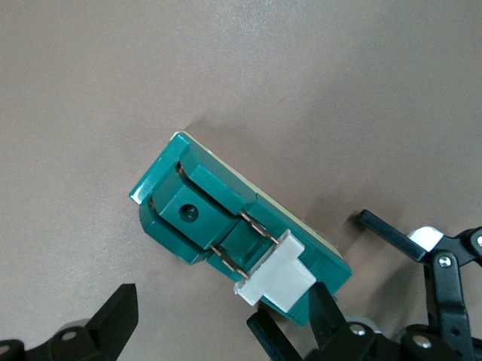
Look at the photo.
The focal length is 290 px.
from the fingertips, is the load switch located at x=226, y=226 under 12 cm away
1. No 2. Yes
2.
